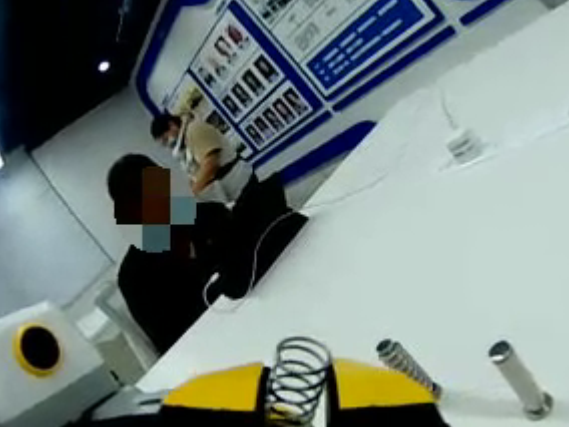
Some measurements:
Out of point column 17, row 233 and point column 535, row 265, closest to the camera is point column 535, row 265.
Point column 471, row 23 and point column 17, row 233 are 461 centimetres apart.
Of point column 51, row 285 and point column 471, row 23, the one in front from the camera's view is point column 471, row 23.
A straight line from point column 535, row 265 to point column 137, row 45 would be 465 centimetres long.
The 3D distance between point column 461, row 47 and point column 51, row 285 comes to 440 centimetres.
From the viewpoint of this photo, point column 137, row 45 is 414 centimetres away.
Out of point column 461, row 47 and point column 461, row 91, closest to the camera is point column 461, row 91.
